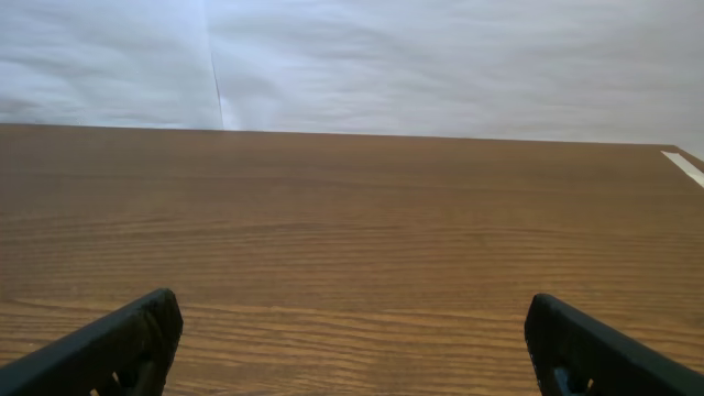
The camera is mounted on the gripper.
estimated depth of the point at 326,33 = 53.5cm
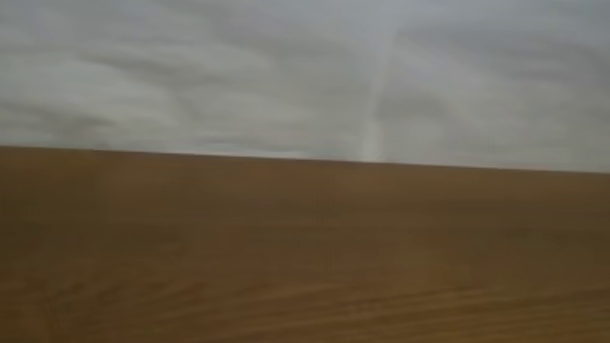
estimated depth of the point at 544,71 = 69.3cm
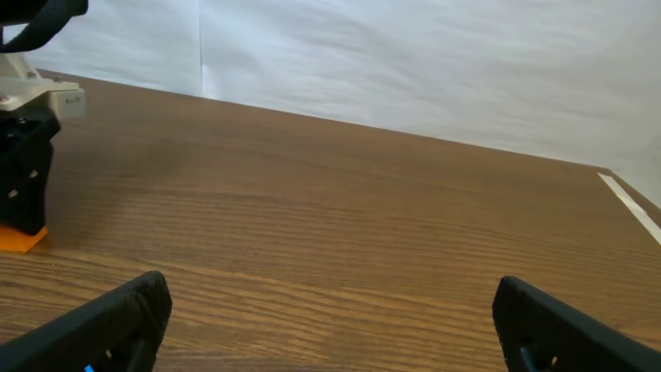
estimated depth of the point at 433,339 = 28.1cm
